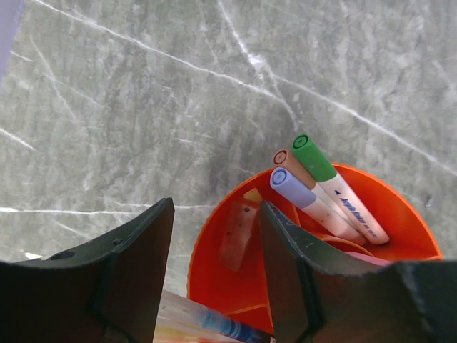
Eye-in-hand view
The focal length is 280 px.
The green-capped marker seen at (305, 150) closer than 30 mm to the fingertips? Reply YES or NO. NO
